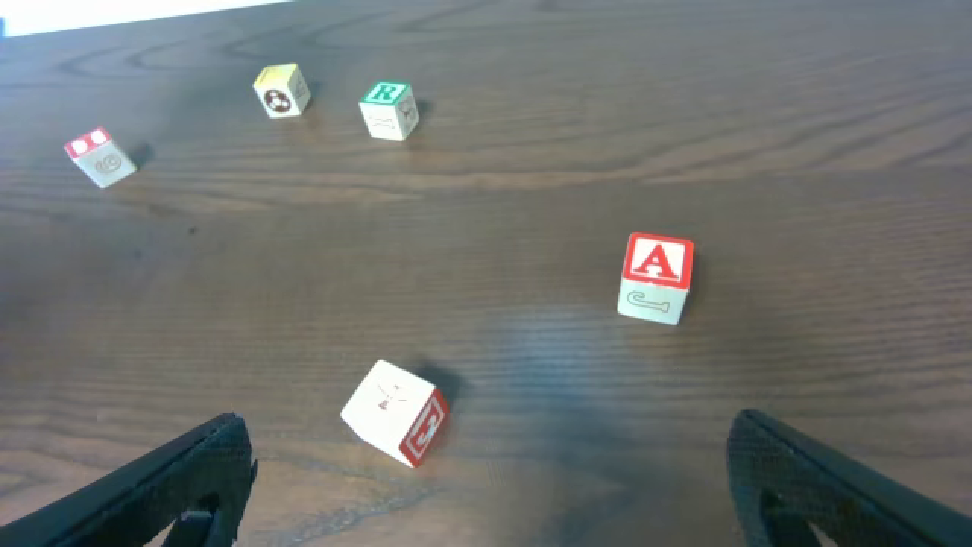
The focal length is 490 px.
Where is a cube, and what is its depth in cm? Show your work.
Pixel: (656, 275)
Edges: (649, 319), (663, 237)
Apparent size = √((663 − 649)² + (319 − 237)²) = 83 px
Real size ≈ 4.0 cm
Depth = focal length × real size ÷ apparent size = 490 × 4.0 ÷ 83 = 23.6 cm
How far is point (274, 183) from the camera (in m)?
0.355
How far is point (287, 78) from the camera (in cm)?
38.8
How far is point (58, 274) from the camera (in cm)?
32.8
